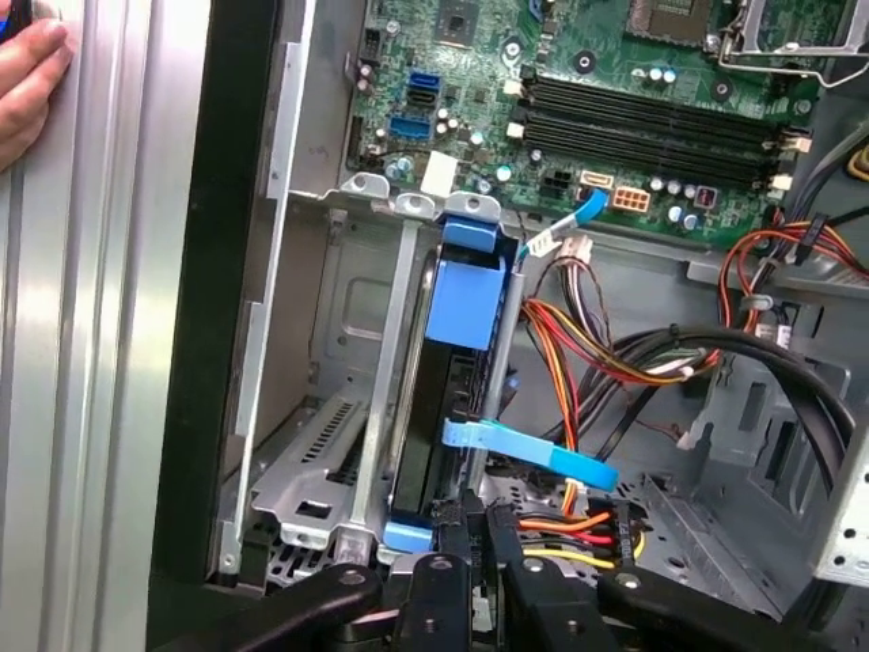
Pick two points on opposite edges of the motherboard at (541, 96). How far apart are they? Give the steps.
True size ≈ 24.3 cm
Endpoints: (356, 68), (810, 137)
Apparent size = √((810 − 356)² + (137 − 68)²) = 459 px
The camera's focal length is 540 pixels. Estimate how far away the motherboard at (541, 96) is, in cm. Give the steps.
Distance = focal length × true size / apparent size = 540 × 24.3 / 459 = 28.6 cm
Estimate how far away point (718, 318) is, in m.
0.315
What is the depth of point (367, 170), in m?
0.308
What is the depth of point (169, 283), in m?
0.343
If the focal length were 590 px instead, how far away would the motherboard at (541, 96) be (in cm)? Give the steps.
Distance = focal length × true size / apparent size = 590 × 24.3 / 459 = 31.2 cm
